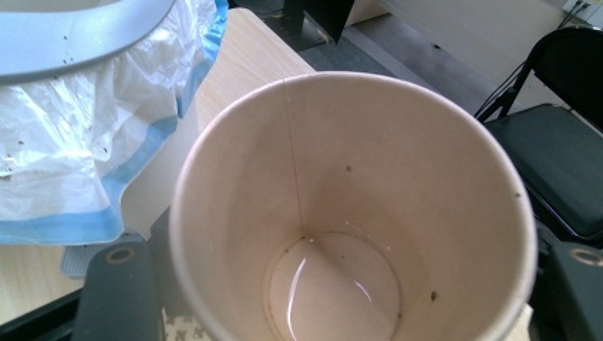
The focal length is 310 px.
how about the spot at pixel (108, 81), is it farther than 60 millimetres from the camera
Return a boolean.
True
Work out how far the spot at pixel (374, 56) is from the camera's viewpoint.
1792 millimetres.
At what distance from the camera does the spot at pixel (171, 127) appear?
212 millimetres.
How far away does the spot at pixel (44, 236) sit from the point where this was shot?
162 millimetres.
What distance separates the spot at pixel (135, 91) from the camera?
164 millimetres.
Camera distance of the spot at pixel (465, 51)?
1422 millimetres.
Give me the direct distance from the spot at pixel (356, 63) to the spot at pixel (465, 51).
547 millimetres.
